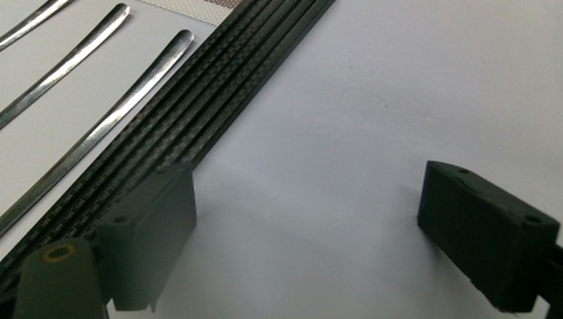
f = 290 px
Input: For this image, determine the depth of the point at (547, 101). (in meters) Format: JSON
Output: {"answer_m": 0.125}
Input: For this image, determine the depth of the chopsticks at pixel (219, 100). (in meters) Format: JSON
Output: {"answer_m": 0.122}
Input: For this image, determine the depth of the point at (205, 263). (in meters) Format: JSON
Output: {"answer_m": 0.097}
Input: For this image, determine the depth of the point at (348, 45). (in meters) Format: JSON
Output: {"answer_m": 0.142}
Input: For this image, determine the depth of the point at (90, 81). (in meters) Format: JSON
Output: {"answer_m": 0.134}
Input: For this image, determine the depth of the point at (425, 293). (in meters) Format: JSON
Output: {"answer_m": 0.092}
